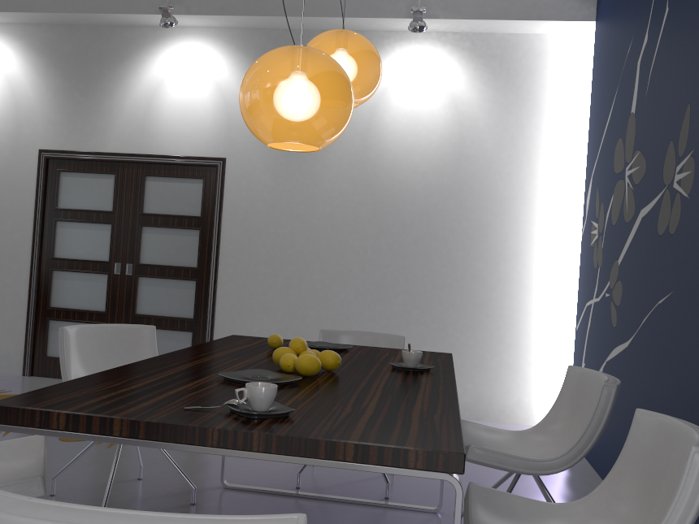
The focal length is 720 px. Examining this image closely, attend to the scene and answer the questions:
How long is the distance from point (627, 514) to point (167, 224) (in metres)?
5.02

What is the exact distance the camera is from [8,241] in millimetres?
6504

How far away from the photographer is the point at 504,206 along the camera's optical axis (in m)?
5.95

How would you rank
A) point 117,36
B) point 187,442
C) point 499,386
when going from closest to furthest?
point 187,442 → point 499,386 → point 117,36

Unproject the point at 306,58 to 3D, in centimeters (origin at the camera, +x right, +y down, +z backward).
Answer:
(-12, -59, -209)

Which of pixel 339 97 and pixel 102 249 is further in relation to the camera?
pixel 102 249

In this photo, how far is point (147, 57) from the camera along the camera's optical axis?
6369mm

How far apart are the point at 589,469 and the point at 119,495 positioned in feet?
9.49

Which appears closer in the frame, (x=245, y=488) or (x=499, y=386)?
(x=245, y=488)

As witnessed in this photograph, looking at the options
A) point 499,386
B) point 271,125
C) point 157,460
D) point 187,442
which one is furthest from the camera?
point 499,386

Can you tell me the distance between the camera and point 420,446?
159cm

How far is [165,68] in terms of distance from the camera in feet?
20.8

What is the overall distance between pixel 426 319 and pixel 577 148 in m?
1.86

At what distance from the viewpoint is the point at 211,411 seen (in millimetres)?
1791

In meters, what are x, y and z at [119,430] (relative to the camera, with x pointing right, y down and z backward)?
(-0.53, 0.39, -1.65)

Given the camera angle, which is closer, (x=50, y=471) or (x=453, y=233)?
(x=50, y=471)

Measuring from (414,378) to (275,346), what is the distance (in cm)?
80

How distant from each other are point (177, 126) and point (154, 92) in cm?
38

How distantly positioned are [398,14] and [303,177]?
1536 mm

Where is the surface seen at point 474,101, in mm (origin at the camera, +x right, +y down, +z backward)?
(1033, -1333, -5997)

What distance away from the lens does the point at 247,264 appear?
245 inches

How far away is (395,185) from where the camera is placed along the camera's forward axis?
6067 mm

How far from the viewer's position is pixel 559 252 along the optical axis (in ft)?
19.3
